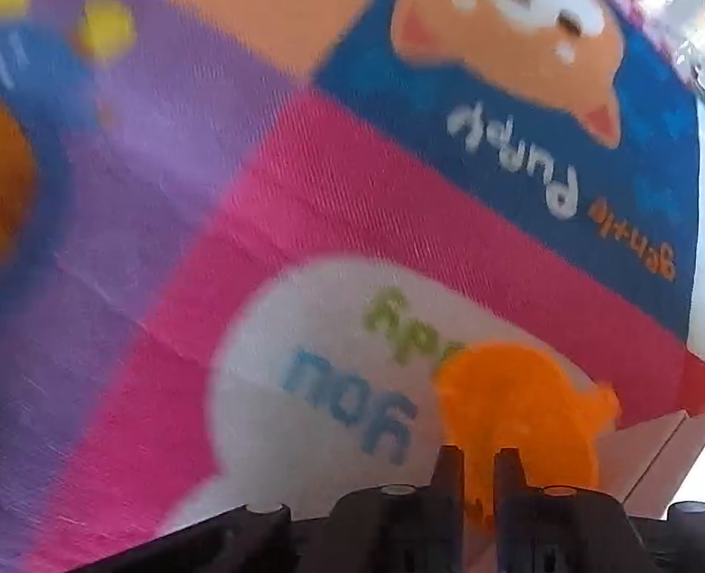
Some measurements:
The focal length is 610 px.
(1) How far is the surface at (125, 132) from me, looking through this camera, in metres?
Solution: The depth is 0.176 metres.
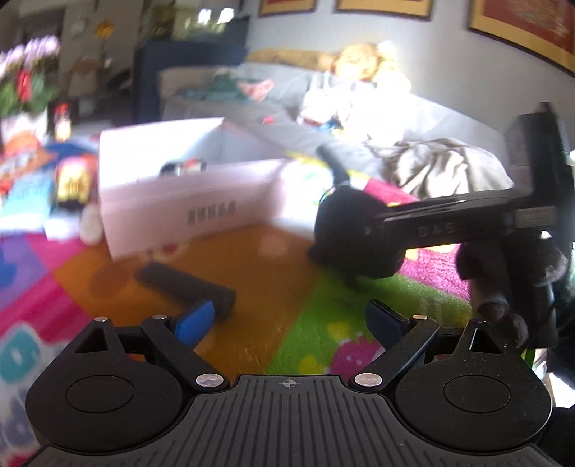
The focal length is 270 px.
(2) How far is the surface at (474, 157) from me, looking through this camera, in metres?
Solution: The depth is 0.614 metres.
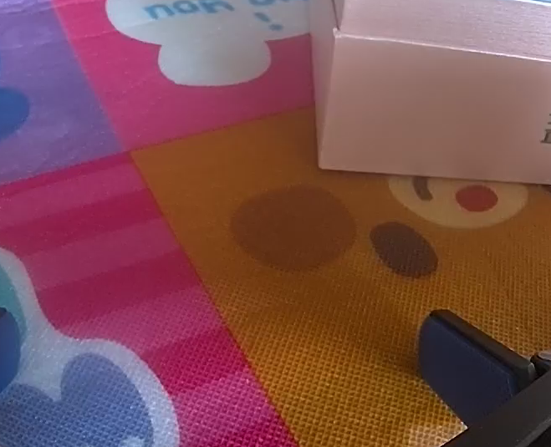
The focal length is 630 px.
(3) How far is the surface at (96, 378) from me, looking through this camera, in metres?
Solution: The depth is 0.143 metres.
